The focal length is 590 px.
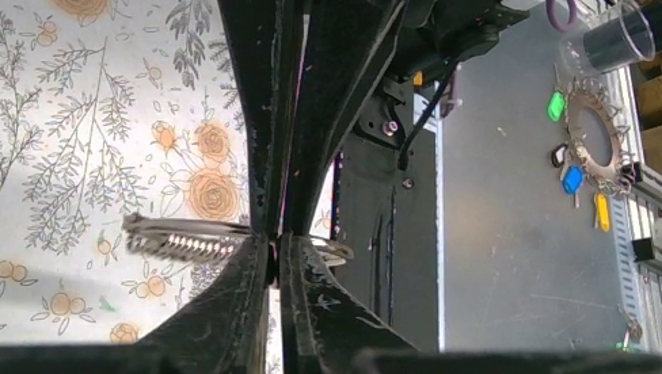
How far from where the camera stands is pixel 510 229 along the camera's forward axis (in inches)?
25.04

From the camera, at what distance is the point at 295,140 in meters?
0.14

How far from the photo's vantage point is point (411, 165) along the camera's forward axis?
557 millimetres

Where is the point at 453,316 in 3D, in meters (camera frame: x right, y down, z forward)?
(0.111, 0.118, 0.543)

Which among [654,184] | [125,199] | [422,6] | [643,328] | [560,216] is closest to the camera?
[422,6]

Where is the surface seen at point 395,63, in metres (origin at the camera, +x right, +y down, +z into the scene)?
(0.059, -0.115, 0.544)

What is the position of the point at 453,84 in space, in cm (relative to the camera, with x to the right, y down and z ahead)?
(13.1, -11.1, 64.0)

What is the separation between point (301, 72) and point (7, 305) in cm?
26.7

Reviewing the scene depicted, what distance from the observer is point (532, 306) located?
0.63 meters

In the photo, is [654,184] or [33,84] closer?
[33,84]

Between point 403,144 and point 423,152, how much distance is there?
3.5 centimetres

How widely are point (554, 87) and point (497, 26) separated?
1.144ft

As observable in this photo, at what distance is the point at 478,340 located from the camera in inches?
21.89

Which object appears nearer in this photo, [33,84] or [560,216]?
[33,84]

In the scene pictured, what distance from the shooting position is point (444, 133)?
60.6 centimetres

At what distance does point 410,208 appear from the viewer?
0.54m

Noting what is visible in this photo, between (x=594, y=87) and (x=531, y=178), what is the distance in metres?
0.26

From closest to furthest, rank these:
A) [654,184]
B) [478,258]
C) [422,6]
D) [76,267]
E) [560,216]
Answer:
[422,6]
[76,267]
[478,258]
[560,216]
[654,184]

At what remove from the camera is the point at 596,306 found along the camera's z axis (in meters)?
0.71

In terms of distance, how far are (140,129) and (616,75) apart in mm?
793

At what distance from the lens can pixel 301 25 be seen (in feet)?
0.43

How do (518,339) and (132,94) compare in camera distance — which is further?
(518,339)

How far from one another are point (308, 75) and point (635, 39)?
2.585ft
